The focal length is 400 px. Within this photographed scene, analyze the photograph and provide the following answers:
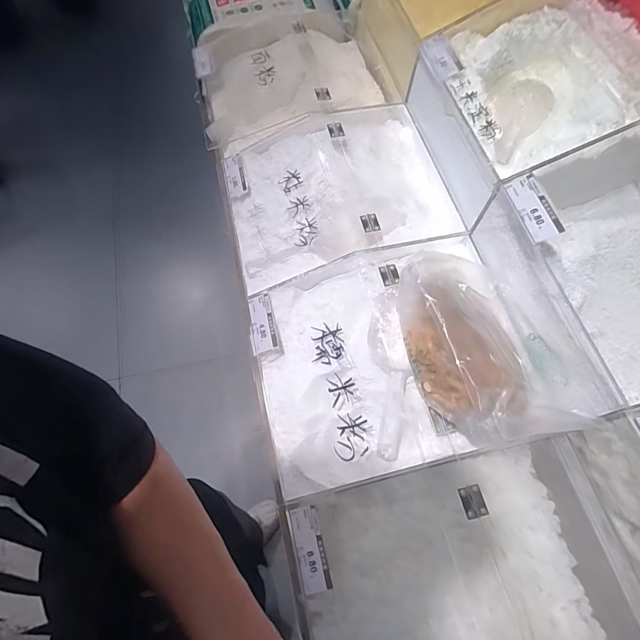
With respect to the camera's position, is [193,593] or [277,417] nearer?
[193,593]

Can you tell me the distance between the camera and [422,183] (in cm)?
76.1

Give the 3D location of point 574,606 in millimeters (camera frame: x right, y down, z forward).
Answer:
(353, 397, 549)

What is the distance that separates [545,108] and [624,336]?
390 millimetres

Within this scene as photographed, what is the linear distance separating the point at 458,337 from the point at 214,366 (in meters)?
1.10

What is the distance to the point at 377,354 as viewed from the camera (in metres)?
0.59

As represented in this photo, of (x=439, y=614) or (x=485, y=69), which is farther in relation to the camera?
(x=485, y=69)

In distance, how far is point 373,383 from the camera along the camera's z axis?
24.30 inches

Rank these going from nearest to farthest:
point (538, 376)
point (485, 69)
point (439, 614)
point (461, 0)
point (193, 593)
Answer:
point (193, 593) → point (538, 376) → point (439, 614) → point (485, 69) → point (461, 0)

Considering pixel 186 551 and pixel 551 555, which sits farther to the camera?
pixel 551 555

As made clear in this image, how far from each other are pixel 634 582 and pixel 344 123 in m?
0.84

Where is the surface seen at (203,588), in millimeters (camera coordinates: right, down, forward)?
(-88, 204, 301)

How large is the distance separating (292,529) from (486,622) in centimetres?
29.7

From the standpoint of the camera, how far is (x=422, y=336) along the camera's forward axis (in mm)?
577

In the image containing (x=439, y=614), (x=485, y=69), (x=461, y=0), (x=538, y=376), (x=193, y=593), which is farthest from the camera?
(x=461, y=0)

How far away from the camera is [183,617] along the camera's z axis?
293 millimetres

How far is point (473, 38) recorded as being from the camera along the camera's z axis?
744mm

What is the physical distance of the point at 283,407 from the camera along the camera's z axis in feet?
2.00

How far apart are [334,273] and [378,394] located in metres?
0.22

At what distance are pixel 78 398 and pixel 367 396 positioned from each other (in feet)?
1.35

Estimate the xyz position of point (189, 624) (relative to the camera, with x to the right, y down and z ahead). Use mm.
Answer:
(-96, 223, 290)

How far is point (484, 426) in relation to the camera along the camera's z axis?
461mm

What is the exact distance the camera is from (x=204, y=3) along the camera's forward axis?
3.174 feet
